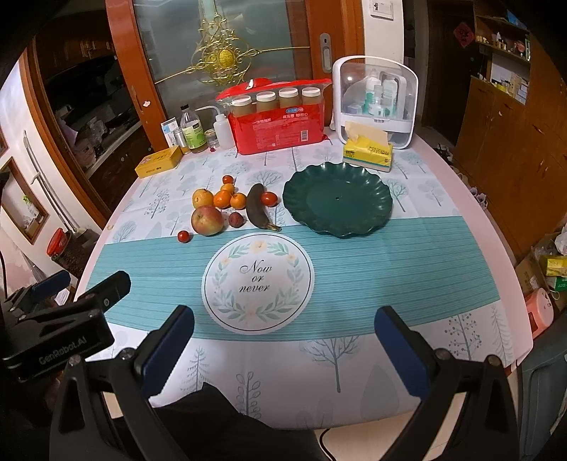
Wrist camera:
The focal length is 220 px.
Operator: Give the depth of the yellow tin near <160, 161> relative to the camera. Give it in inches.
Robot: 25.9
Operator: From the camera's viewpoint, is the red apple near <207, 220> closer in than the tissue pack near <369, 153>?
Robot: Yes.
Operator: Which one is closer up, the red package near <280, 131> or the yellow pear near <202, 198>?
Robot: yellow pear
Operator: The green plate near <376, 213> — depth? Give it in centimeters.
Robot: 41.6
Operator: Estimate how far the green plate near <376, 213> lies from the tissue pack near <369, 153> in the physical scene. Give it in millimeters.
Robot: 203
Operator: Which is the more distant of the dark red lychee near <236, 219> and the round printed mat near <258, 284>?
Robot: dark red lychee
